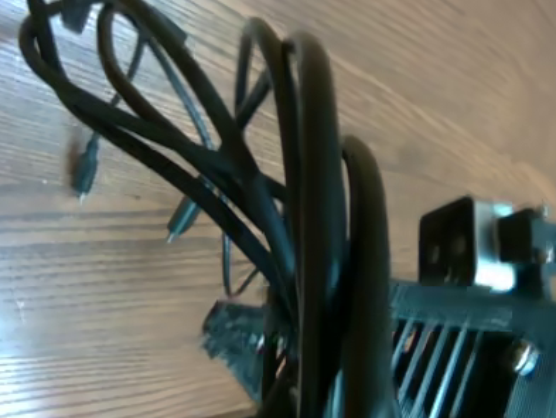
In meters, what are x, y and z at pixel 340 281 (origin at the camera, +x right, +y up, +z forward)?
(0.010, -0.011, 0.072)

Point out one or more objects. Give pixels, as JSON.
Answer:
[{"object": "cables", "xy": [303, 180]}]

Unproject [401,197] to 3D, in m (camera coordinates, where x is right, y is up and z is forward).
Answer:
(0.146, 0.013, 0.533)

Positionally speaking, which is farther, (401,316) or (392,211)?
(392,211)

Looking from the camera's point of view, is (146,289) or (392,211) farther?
(392,211)

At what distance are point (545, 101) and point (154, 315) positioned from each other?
66.2 cm

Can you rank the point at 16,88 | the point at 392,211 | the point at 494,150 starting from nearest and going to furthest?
the point at 16,88
the point at 392,211
the point at 494,150

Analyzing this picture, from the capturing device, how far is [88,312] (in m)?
0.349

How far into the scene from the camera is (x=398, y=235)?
54.7 centimetres

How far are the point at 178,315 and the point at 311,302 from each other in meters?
0.344

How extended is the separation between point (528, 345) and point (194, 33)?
30.9cm

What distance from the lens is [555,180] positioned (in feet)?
2.610

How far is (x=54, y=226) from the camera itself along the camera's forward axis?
1.054ft

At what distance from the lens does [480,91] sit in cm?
57.7

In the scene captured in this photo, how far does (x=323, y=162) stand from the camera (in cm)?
7.8

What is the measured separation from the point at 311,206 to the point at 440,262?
0.484ft

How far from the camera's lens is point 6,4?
278 millimetres

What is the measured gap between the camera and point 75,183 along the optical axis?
32.2 centimetres
